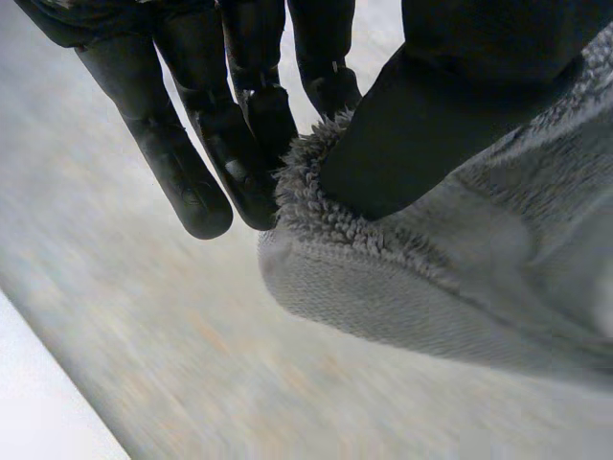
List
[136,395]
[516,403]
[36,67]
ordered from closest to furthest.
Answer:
[516,403]
[136,395]
[36,67]

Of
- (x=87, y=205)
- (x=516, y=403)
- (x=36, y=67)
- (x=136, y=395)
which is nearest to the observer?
(x=516, y=403)

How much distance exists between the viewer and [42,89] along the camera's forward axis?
0.868 m

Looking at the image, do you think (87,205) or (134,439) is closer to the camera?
(134,439)

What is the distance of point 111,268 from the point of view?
0.707 meters

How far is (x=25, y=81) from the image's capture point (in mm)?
883

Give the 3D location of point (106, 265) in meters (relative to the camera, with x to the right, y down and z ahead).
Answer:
(-0.381, 0.062, 0.711)

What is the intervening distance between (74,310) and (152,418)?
0.255 metres

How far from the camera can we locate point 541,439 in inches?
20.35

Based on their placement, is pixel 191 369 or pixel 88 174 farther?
pixel 88 174

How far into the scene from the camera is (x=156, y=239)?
71.0cm

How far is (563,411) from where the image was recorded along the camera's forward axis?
1.714ft

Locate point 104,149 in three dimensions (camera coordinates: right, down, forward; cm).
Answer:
(-42.9, -17.8, 79.1)

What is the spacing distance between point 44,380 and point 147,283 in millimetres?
232

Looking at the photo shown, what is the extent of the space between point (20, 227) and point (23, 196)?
7.0cm

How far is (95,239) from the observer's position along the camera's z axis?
732mm

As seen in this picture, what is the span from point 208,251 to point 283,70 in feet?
1.317

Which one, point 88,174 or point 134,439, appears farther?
point 88,174

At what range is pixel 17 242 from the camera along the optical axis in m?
0.759

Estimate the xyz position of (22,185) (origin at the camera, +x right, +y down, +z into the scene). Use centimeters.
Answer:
(-61.0, -10.2, 79.8)

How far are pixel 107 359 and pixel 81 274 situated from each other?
6.88 inches

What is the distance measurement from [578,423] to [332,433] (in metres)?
0.343

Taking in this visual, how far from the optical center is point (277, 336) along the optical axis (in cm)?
62.0
